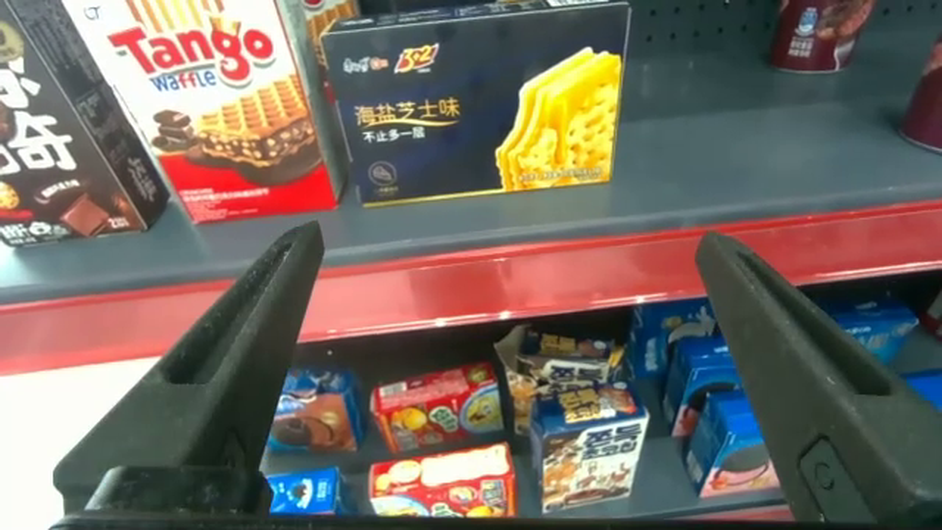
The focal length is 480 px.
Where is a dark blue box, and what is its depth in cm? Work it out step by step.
Location: (479, 102)
Edges: (337, 114), (621, 86)
Span in pixels = sqrt((621 - 337)^2 + (114 - 86)^2) = 285 px
Real span: about 15.9 cm
Distance from the camera = focal length * real span / span in pixels = 480 * 15.9 / 285 = 26.8 cm
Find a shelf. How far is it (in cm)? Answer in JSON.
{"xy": [707, 175], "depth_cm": 29.6}
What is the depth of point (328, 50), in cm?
25.5
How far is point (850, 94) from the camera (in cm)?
38.1
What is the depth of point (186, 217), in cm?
31.4
